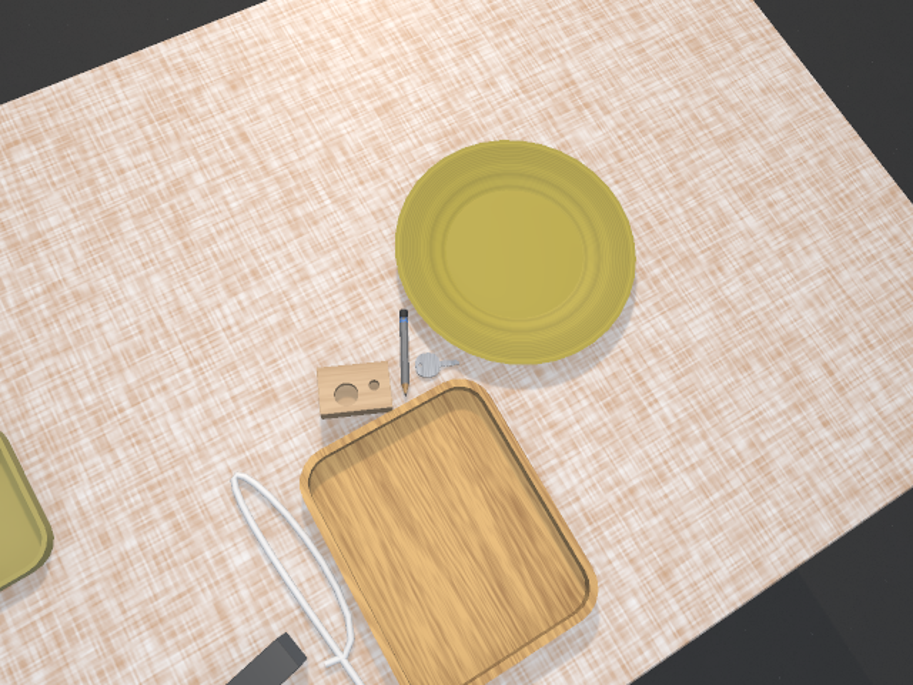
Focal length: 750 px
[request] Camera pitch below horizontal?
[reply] roughly 72 deg
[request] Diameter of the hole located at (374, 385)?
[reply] roughly 1.0 cm
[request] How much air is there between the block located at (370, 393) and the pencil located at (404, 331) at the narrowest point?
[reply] roughly 1.1 cm
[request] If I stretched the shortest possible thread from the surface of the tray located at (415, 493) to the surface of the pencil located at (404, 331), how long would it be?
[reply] roughly 0.8 cm
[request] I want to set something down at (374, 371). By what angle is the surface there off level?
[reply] roughly 0 deg
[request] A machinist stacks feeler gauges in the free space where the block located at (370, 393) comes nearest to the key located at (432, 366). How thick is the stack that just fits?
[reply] roughly 2.7 cm
